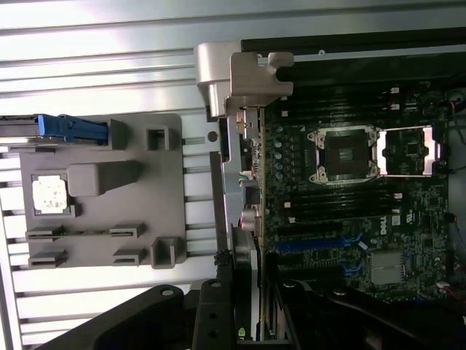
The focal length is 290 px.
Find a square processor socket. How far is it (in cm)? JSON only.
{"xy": [345, 149], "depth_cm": 37.7}
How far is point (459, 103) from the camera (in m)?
0.392
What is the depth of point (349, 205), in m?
0.384
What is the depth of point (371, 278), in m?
0.394
